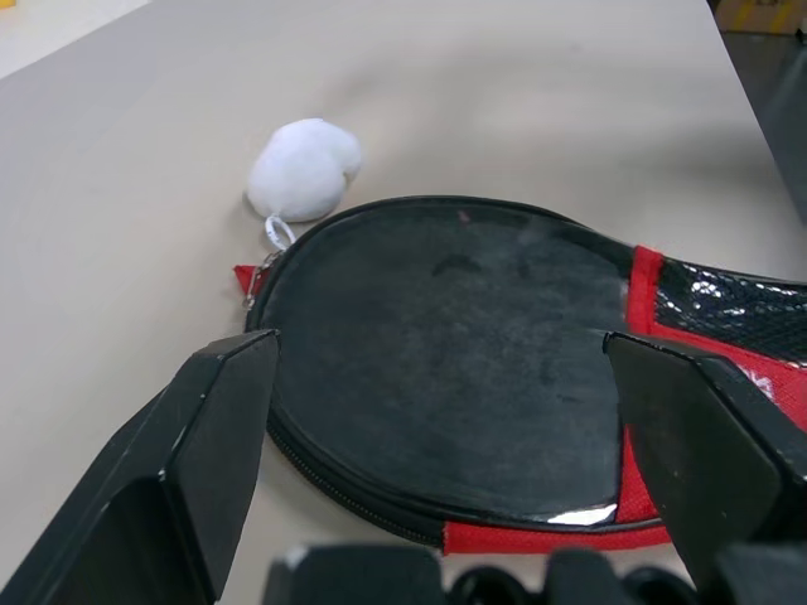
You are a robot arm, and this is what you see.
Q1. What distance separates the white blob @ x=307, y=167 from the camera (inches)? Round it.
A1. 10 in

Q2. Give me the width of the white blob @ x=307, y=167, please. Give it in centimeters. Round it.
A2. 5 cm

